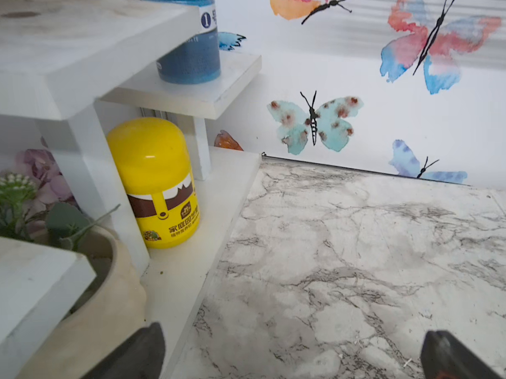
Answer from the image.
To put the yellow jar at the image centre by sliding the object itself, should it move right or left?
right
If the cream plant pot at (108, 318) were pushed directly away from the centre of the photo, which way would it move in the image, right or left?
left
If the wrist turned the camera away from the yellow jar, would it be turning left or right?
right
